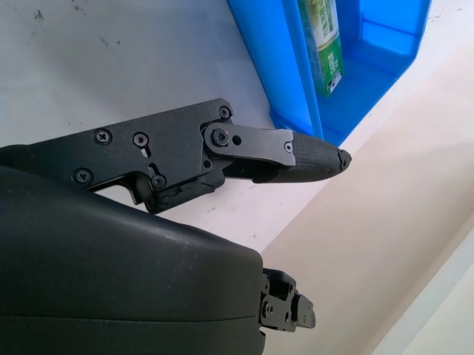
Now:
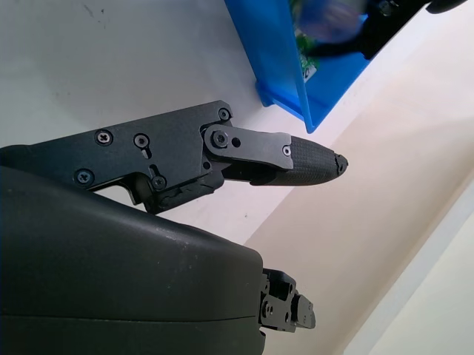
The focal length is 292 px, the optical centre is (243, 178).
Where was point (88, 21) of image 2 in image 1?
[105, 48]
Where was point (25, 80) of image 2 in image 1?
[37, 111]
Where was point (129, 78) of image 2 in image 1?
[146, 106]
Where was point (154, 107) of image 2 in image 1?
hidden
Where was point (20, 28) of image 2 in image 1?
[34, 58]
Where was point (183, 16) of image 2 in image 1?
[205, 42]
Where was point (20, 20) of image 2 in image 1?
[34, 50]
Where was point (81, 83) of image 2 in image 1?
[96, 113]
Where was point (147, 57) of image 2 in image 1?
[165, 84]
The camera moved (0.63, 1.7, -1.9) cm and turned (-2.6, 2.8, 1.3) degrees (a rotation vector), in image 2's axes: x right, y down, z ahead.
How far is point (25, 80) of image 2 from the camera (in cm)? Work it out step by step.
Match in image 1: (37, 111)
Lens distortion: small
Without the rotation = (37, 111) rotated by (2.6, -2.8, -1.3) degrees = (11, 99)
Disparity in y = 99 - 80 = 19 px
Pixels from centre = 99 - 178 = -79 px
Depth = (focal length · move down - pixels from centre · move ahead) / disparity = (292 · 1.7 - (-79) · (-1.9)) / 19 = (496.4 - 150.1) / 19 = 346.3 / 19 = 18.2 cm
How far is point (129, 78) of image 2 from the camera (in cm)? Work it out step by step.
Match in image 1: (146, 106)
Lens distortion: small
Without the rotation = (146, 106) rotated by (2.6, -2.8, -1.3) degrees = (127, 93)
Disparity in y = 93 - 78 = 15 px
Pixels from centre = 93 - 178 = -85 px
Depth = (focal length · move down - pixels from centre · move ahead) / disparity = (292 · 1.7 - (-85) · (-1.9)) / 15 = (496.4 - 161.5) / 15 = 334.9 / 15 = 22.3 cm
